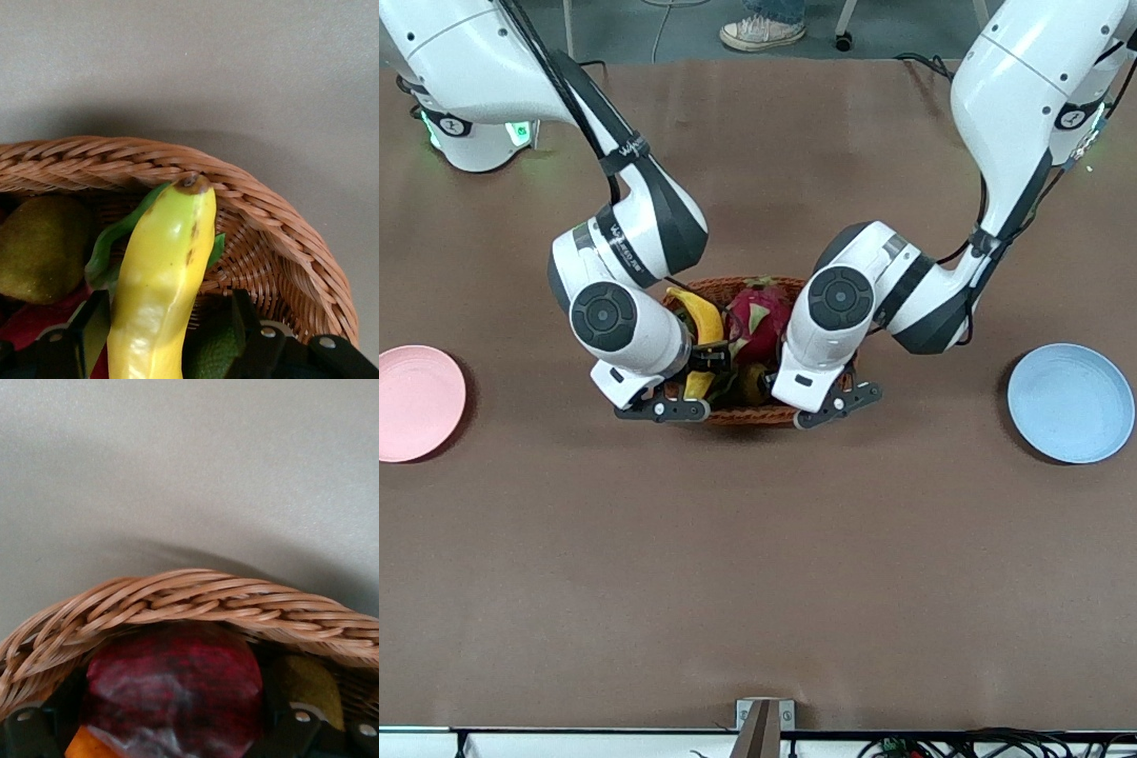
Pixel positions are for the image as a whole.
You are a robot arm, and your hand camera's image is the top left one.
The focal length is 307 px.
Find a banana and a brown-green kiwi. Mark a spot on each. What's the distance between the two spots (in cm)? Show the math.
Banana: pixel (161, 276), depth: about 12.6 cm
Brown-green kiwi: pixel (39, 248), depth: about 16.9 cm
Offset in the image plane: about 7.2 cm
Depth offset = 16.9 - 12.6 = 4.3 cm
Total distance = sqrt(offset in the image plane^2 + depth offset^2) = sqrt(7.2^2 + 4.3^2) = 8.4 cm
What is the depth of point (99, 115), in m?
0.206
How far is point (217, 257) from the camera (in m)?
0.192
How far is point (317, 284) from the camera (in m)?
0.148
